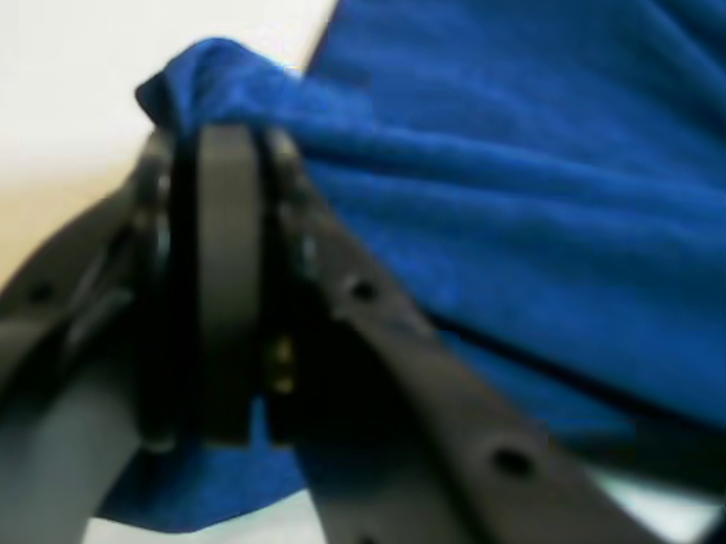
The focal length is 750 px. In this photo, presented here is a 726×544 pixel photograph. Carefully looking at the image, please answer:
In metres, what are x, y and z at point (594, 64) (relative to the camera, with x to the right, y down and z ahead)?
(0.070, -0.065, 0.247)

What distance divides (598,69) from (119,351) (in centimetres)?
20.2

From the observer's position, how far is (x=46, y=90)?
0.211 m

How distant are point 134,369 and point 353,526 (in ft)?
0.106

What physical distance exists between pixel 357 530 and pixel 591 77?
19.6cm

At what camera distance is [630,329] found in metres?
0.208

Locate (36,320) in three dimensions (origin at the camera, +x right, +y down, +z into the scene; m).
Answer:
(-0.035, 0.005, 0.077)

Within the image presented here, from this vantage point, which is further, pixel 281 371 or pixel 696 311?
pixel 696 311

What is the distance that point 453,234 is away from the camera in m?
0.201

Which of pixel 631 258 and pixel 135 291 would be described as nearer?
pixel 135 291

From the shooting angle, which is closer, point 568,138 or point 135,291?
point 135,291

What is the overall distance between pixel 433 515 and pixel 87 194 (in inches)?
6.68

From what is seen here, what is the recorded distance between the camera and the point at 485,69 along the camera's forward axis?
0.782ft

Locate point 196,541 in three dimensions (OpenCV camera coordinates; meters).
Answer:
(-0.044, 0.071, 0.196)

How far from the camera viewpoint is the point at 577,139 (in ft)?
0.772

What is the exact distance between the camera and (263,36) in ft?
0.751

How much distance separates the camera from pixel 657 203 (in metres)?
0.211

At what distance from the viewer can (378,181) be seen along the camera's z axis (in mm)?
195

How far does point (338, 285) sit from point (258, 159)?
0.032m

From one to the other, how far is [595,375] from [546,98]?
0.085 meters

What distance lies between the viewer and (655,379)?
208 mm
